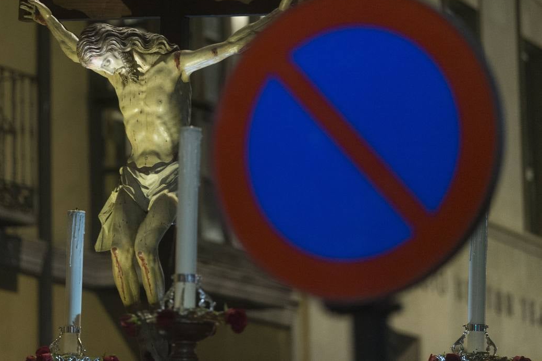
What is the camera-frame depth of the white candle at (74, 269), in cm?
784.8
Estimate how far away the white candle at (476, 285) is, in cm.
785.5
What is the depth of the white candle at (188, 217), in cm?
582.8
